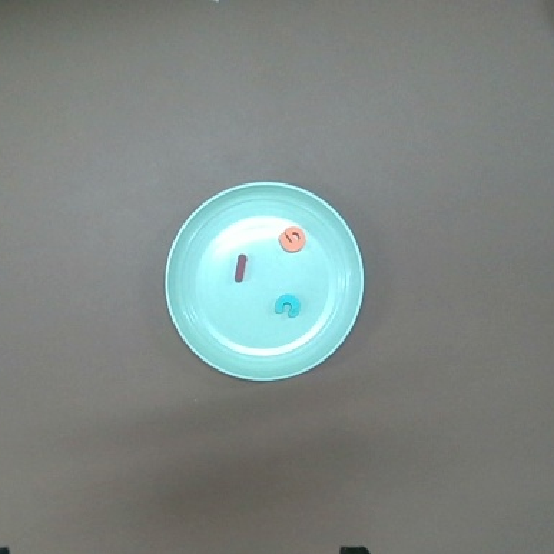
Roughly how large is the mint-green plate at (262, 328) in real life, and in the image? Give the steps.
True size ~ 19.7 cm
Edge pixels: (264, 182), (264, 380)
Size in the image = 380 - 182 = 198 px
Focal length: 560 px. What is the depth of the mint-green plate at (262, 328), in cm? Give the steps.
Depth = focal length * true size / size in the image = 560 * 19.7 / 198 = 55.7 cm
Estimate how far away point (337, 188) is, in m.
0.562
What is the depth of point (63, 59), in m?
0.551
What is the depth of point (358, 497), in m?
0.604
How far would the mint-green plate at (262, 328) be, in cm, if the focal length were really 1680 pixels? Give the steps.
Depth = focal length * true size / size in the image = 1680 * 19.7 / 198 = 167.2 cm
